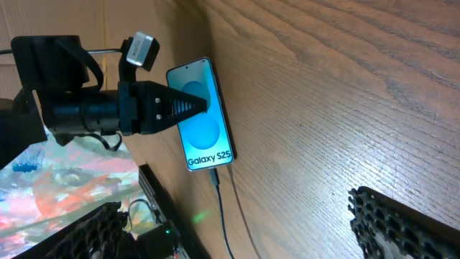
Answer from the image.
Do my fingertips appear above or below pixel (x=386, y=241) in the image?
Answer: above
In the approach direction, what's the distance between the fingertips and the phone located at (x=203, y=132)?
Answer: about 217 millimeters
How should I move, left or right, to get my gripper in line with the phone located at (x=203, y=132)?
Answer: left
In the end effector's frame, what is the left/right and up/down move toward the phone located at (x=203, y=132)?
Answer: 34 millimeters to the left / 66 millimeters down
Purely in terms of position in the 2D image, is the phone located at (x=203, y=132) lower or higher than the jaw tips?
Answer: higher
